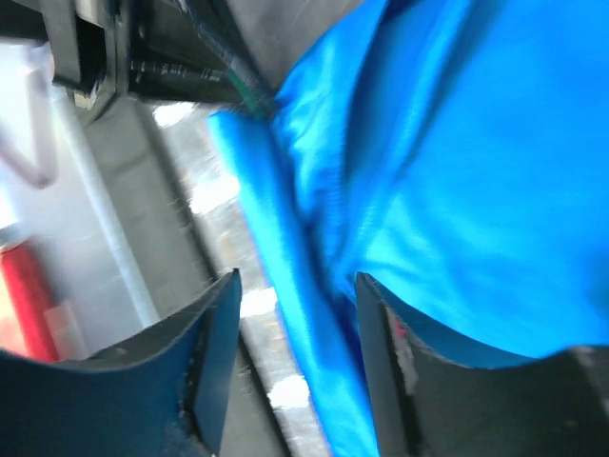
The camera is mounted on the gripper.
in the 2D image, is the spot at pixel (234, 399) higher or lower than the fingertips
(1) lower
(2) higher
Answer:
(1)
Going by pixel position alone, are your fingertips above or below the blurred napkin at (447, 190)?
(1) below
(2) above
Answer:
(1)
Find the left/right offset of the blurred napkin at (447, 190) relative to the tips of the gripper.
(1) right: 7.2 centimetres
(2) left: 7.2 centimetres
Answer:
(1)
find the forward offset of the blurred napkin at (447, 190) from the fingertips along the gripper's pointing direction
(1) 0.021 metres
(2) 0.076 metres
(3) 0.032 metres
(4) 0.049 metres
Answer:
(4)
